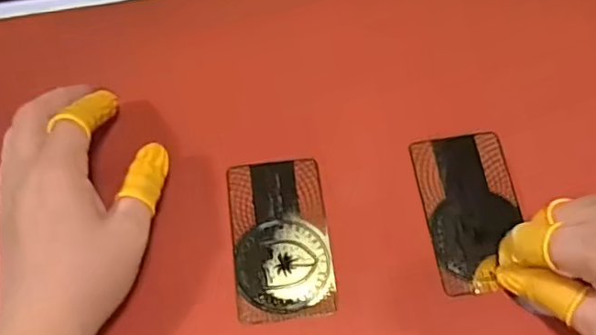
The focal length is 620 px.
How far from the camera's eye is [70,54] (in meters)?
0.367

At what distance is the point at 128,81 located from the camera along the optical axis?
0.359 m

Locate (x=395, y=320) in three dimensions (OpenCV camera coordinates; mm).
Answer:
(46, 73, 290)

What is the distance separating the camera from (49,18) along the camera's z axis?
0.388 meters

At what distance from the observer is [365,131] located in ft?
1.142

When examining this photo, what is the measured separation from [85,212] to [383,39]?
0.214m

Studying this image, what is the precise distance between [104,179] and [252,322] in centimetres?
10.5

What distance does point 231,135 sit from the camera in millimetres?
345

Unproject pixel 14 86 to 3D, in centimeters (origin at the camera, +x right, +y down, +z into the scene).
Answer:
(-16.0, -4.5, 35.4)

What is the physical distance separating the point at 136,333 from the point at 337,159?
13.7cm

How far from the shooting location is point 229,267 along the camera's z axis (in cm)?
30.9

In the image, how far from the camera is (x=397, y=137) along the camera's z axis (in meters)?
0.345

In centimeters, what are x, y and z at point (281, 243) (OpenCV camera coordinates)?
(-0.9, 4.0, 31.6)

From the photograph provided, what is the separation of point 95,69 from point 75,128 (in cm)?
7.7

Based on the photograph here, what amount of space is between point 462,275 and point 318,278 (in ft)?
0.234

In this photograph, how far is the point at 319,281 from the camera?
306 mm

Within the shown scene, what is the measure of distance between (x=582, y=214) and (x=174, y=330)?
0.621ft

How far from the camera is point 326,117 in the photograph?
357mm
